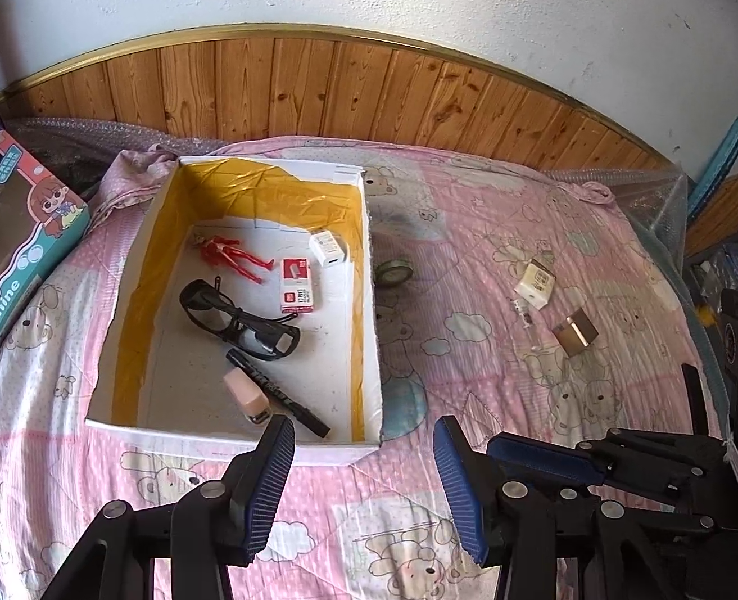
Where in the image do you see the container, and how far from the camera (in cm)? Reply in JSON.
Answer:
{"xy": [366, 312], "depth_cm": 29.8}

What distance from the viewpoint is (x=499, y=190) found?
2.146 feet

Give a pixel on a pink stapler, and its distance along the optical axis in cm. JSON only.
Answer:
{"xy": [247, 397], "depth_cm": 29.5}

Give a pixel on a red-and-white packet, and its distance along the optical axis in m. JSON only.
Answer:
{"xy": [297, 285], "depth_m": 0.403}

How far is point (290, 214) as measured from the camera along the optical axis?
440 millimetres

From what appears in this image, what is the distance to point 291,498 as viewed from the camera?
0.951ft

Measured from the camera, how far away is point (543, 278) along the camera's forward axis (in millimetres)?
502

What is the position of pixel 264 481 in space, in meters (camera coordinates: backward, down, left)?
(-0.079, 0.047, 0.028)

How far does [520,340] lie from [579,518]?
427 mm

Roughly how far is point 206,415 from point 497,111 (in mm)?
701

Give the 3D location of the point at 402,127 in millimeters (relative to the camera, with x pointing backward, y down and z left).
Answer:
(-594, -327, -63)

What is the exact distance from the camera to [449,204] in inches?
22.86

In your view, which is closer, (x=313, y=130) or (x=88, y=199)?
(x=88, y=199)

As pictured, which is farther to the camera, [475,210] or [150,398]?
[475,210]

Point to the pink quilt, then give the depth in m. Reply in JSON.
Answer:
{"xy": [476, 402], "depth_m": 0.390}

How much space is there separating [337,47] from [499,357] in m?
0.519

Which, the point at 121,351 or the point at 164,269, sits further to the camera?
the point at 164,269

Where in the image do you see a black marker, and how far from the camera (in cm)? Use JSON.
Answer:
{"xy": [279, 394], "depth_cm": 33.2}

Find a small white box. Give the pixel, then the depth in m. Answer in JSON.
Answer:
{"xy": [328, 249], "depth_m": 0.436}

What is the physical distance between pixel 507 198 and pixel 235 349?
0.580m

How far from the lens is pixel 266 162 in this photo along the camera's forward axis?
1.196 feet

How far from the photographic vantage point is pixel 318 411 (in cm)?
34.3

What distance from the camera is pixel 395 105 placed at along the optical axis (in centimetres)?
55.0
